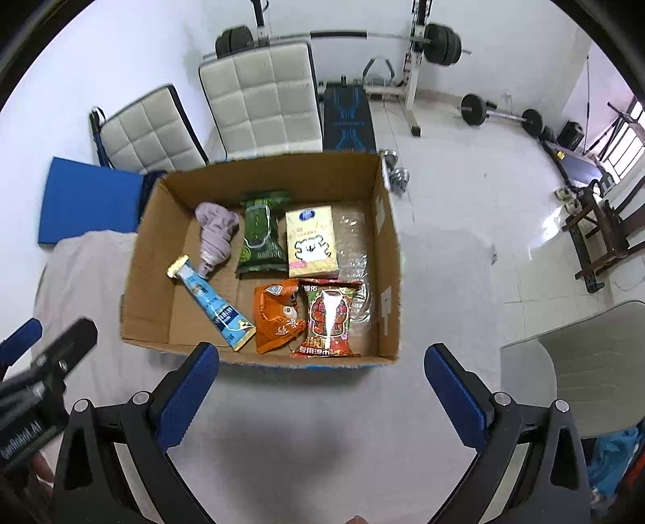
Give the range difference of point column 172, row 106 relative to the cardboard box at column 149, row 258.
Just about 29.0 cm.
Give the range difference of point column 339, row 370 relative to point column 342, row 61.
Just about -99.9 cm.
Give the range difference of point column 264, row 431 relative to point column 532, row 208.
Just about -88.8 cm.
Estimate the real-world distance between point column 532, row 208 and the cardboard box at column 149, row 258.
Somewhere around 189.5 cm.
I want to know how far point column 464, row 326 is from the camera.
Roughly 30.8 cm from the viewpoint.
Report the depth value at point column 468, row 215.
115.9 cm or so.
